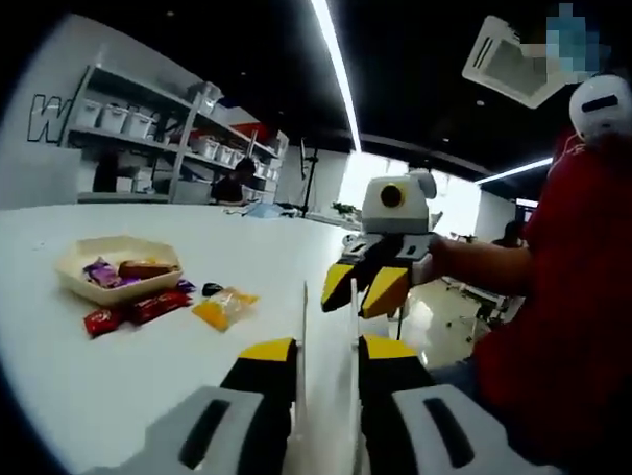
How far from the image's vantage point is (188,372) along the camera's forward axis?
129 millimetres

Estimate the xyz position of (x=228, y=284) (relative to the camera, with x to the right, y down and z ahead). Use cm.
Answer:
(-13.4, 7.1, 31.5)

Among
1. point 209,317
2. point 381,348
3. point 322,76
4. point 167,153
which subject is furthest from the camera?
point 322,76

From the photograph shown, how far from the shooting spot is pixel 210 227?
0.717 meters

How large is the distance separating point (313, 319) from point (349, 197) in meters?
5.533

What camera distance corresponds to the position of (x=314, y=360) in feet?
0.618

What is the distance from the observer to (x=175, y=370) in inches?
4.92

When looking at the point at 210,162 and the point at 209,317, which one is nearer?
the point at 209,317

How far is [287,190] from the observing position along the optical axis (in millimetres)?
5338

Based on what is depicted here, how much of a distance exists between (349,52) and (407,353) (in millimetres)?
3005

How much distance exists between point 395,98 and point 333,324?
3654 millimetres

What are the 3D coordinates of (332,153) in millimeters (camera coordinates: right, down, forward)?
(416, -2215, 5545)

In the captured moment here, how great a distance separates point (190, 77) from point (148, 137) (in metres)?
1.120

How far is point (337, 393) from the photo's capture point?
149 mm

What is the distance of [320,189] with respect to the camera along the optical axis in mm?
5553

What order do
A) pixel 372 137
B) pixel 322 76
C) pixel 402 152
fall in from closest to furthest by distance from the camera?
pixel 322 76 < pixel 372 137 < pixel 402 152

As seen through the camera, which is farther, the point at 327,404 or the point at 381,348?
the point at 327,404

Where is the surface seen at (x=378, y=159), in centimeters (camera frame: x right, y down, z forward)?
(164.0, -209.4, 545.1)

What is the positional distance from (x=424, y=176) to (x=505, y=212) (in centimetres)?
683.6

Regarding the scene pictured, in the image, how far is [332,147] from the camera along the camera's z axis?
5512 millimetres

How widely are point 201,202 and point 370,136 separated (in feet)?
13.109

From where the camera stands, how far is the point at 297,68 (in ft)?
8.194

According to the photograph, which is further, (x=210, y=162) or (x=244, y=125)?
(x=244, y=125)
